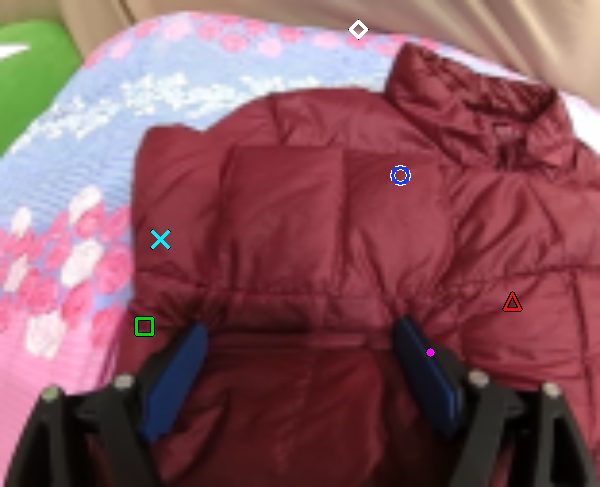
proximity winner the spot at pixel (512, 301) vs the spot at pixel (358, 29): The spot at pixel (512, 301).
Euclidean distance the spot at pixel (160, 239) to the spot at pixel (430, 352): 12.6cm.
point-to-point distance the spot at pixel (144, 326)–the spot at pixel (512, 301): 17.6cm.
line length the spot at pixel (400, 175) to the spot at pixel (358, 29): 31.2cm.
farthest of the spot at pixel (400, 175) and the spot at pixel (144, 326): The spot at pixel (400, 175).
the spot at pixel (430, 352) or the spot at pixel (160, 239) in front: The spot at pixel (430, 352).
